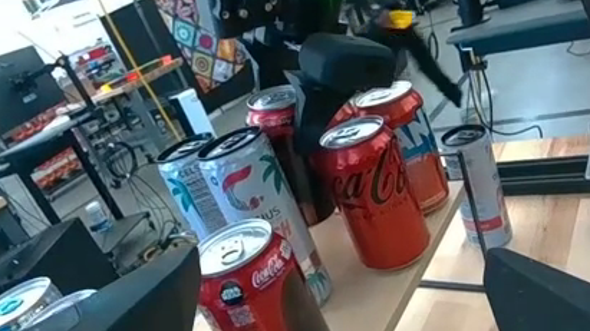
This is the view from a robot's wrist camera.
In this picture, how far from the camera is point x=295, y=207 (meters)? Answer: Approx. 0.371 m
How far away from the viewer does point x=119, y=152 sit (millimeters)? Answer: Approx. 3816 mm
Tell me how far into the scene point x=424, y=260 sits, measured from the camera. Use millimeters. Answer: Approx. 395 mm
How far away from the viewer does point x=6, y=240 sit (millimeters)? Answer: Approx. 2575 mm
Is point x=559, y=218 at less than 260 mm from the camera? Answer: No
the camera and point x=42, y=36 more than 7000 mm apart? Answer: No
